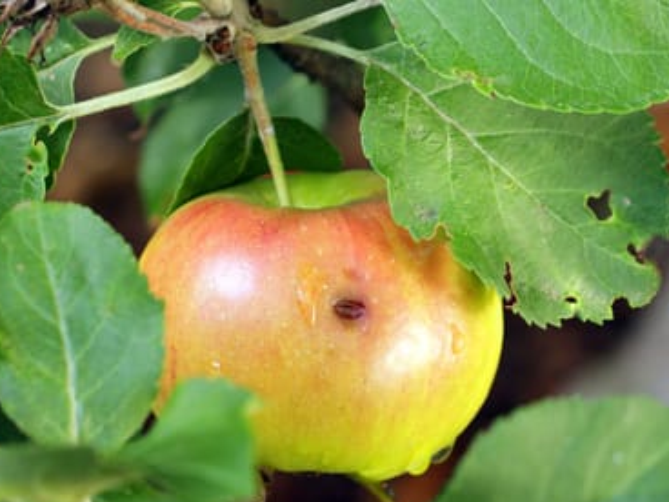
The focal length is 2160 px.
What distance separates the point at x=404, y=286 from the camera, in cm? Number only.

40.7

Looking at this photo, what's the depth of the apple near x=326, y=324, in cm? Number only.

39.8

farther from camera: the point at x=657, y=426 than the point at x=159, y=268? Reply YES or NO.

NO

Which is farther away in this picture, the point at x=209, y=464 or the apple stem near x=262, y=113?

apple stem near x=262, y=113

Tell me how far into the scene the green leaf near x=519, y=190 sits, measured from the camera. I need it in cm. Number only.

40.8

